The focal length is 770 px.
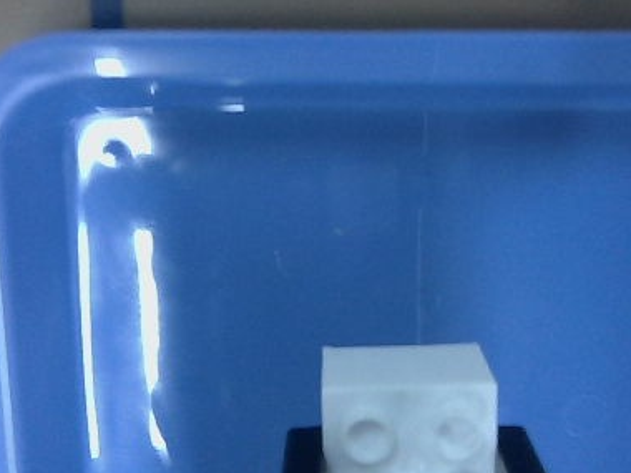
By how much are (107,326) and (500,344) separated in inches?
5.20

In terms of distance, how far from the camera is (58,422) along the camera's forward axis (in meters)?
0.26

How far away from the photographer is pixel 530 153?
0.24 metres

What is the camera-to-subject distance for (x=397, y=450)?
144mm

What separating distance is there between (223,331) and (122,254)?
0.137 ft

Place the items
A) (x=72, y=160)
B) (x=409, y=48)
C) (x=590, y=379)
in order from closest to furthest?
(x=409, y=48) < (x=72, y=160) < (x=590, y=379)

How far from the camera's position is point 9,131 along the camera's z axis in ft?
0.70

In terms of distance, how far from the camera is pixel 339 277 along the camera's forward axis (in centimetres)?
25.6

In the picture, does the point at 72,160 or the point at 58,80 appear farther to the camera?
the point at 72,160

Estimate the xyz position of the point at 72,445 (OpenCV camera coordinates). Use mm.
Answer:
(-81, 70, 264)

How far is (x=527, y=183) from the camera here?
9.72 inches

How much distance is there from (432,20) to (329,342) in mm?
111

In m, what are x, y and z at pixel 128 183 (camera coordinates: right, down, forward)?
(-0.060, -0.017, 0.248)

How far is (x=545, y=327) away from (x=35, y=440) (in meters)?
0.17

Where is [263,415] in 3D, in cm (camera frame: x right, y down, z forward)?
(-1.8, 6.1, 26.9)

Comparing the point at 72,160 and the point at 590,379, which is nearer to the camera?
the point at 72,160

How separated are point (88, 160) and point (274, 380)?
0.10 m

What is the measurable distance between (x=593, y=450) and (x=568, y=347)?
0.132ft

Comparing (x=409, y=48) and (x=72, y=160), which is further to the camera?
(x=72, y=160)

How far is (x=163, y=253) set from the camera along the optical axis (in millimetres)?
254

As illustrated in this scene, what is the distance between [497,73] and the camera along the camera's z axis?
8.22 inches

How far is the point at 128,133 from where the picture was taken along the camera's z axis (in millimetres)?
243

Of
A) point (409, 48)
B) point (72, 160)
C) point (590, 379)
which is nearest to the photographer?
point (409, 48)
